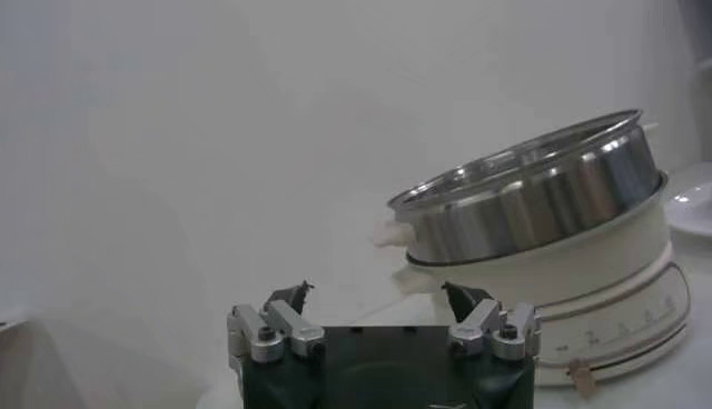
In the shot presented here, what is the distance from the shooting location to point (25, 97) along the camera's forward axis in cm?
60.8

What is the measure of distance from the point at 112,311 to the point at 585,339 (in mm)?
731

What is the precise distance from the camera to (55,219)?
0.630 meters

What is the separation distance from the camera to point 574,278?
0.318 metres

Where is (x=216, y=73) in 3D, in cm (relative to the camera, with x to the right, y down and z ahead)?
(-25.8, -24.1, 66.4)

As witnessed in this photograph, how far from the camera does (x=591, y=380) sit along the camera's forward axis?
1.074 ft

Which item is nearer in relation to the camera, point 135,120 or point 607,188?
point 607,188

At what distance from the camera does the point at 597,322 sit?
1.045 feet

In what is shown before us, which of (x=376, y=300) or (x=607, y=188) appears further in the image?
(x=376, y=300)

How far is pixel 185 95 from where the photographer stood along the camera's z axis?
656 mm

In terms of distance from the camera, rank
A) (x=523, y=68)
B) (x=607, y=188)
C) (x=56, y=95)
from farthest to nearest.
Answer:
1. (x=523, y=68)
2. (x=56, y=95)
3. (x=607, y=188)

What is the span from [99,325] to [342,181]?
51.3 centimetres

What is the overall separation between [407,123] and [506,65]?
0.250m

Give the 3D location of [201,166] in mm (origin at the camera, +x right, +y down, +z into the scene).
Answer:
(-286, -73, 669)

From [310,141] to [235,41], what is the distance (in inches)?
8.89

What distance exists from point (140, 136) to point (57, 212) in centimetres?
19.4

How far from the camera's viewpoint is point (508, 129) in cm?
76.6

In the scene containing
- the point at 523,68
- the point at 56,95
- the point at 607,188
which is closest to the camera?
the point at 607,188

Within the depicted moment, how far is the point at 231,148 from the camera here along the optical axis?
2.224 ft

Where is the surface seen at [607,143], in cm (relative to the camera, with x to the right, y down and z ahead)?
(20.8, -5.2, 30.1)

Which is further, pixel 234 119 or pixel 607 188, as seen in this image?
pixel 234 119

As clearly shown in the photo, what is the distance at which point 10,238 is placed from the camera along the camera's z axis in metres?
0.620

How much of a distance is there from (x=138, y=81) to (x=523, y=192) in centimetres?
65.6
